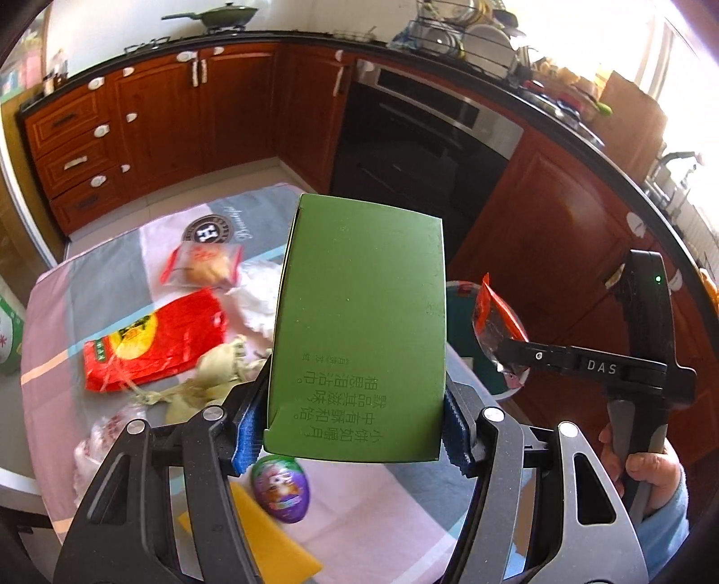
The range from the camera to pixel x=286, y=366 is three inches.
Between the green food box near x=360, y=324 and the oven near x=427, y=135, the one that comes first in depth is the green food box.
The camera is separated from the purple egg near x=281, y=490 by seven inches.
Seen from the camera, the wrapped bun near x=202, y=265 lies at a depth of twelve inches.
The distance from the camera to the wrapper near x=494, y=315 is eight inches.
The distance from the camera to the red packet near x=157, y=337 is ten inches.
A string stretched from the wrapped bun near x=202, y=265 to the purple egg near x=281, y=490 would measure ten inches.
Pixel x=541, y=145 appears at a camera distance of sixteen inches.
